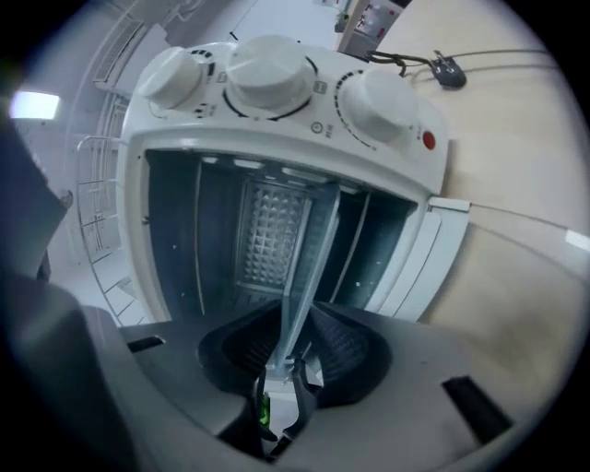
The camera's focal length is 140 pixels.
What distance separates the spot at pixel (404, 289) from the camera? No need to be exact. Use a full sentence.
Answer:
Judging by eye, the spot at pixel (404, 289) is 3 inches from the camera.
What distance separates the spot at pixel (283, 229) from the camera? No need to be exact. Use a full sentence.
Answer:
Judging by eye, the spot at pixel (283, 229) is 13 inches from the camera.
What distance separates the spot at pixel (292, 227) from the camera? No need to be exact. Use a full sentence.
Answer:
Judging by eye, the spot at pixel (292, 227) is 13 inches from the camera.
What distance separates the spot at pixel (361, 218) from the camera? No need to be exact. Use a full sentence.
Answer:
Judging by eye, the spot at pixel (361, 218) is 6 inches from the camera.
What distance separates the spot at pixel (282, 244) from the camera? No need to be exact. Use a full sentence.
Answer:
Judging by eye, the spot at pixel (282, 244) is 14 inches from the camera.
What distance separates the spot at pixel (273, 277) from the camera? No need to be exact. Use a full sentence.
Answer:
Judging by eye, the spot at pixel (273, 277) is 15 inches from the camera.
I need to know: is the spot at pixel (264, 131) over 1 inch from the camera?
Answer:
Yes
What is the true 3D distance from the spot at pixel (404, 289) to the spot at pixel (283, 229)? No need to be exact. Use a full sentence.
Answer:
Measured in 3D, the distance from the spot at pixel (404, 289) to the spot at pixel (283, 229) is 11 inches.
